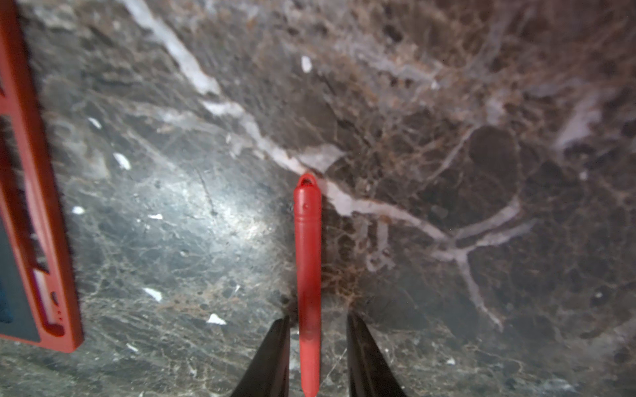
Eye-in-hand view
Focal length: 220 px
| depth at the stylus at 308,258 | 80 millimetres |
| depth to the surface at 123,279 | 94 millimetres |
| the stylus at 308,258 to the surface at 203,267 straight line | 44 millimetres |
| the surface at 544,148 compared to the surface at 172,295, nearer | the surface at 544,148 |
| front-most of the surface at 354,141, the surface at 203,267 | the surface at 354,141 |
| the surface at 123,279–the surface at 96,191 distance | 37 millimetres |
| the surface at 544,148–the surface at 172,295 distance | 145 millimetres |
